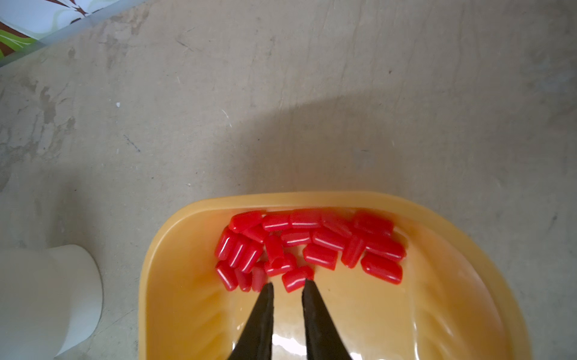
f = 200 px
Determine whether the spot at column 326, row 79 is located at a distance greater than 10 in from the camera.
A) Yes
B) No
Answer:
B)
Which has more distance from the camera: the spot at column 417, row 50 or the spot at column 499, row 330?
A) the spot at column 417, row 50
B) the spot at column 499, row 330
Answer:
A)
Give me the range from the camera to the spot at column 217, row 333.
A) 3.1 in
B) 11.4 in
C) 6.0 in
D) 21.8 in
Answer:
C)
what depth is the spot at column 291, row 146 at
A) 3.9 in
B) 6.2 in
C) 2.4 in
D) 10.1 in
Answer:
B)
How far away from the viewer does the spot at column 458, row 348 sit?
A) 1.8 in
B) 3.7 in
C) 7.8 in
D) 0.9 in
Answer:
B)
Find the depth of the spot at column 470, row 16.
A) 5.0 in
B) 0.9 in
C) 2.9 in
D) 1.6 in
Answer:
A)
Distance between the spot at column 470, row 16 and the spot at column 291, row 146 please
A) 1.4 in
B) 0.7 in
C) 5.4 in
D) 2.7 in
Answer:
C)
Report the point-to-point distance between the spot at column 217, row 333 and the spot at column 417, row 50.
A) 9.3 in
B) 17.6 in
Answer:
A)
